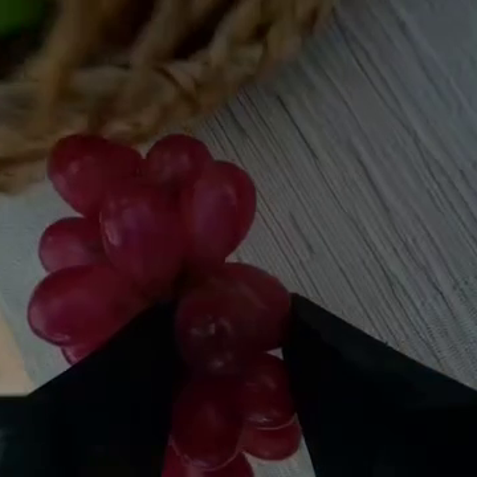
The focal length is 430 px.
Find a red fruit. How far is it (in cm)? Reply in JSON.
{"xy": [92, 164], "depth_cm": 10.4}
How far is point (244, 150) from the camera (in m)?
0.178
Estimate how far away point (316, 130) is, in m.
0.166
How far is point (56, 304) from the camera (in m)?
0.097
